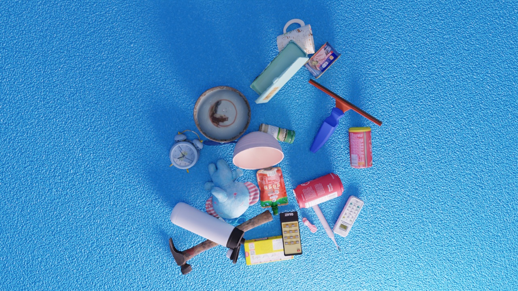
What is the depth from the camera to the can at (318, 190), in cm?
113.9
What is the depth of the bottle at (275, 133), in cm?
112.2
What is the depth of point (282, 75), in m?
1.002
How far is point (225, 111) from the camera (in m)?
1.029
